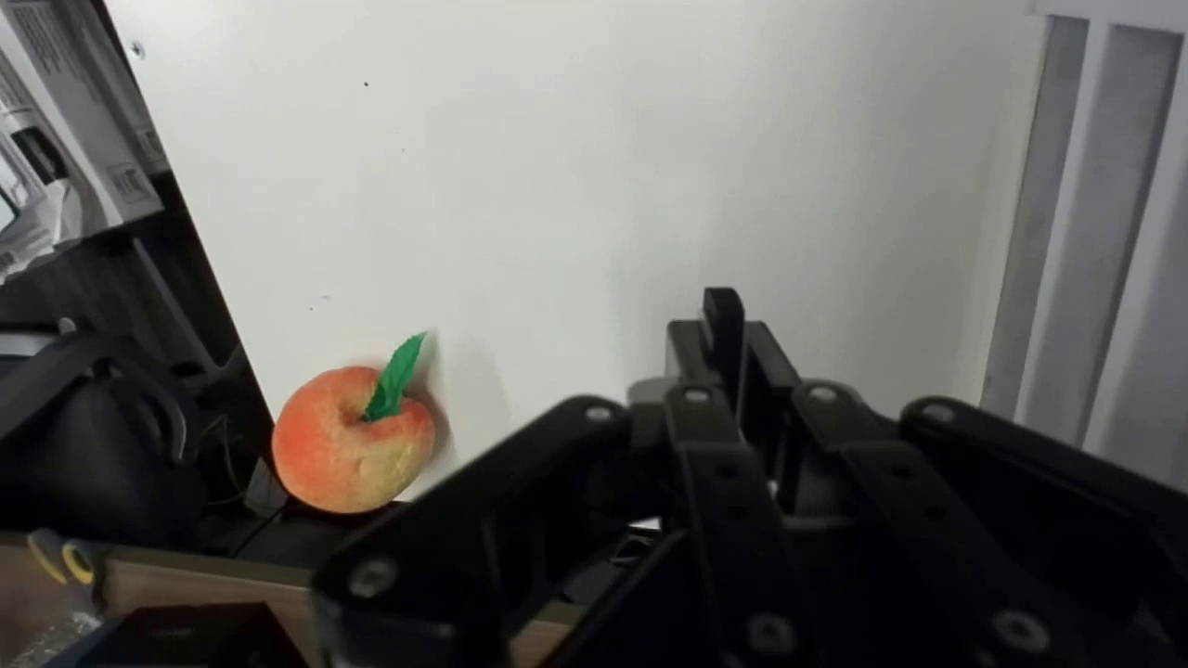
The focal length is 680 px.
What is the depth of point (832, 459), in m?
0.105
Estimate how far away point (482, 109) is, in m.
0.283
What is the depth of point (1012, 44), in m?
0.219
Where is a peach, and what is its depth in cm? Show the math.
Pixel: (353, 460)
Edges: (289, 399), (407, 485)
Apparent span = √((407 − 289)² + (485 − 399)²) = 146 px
Physical span ≈ 6.9 cm
Depth = focal length × physical span / apparent span = 680 × 6.9 / 146 = 32.1 cm
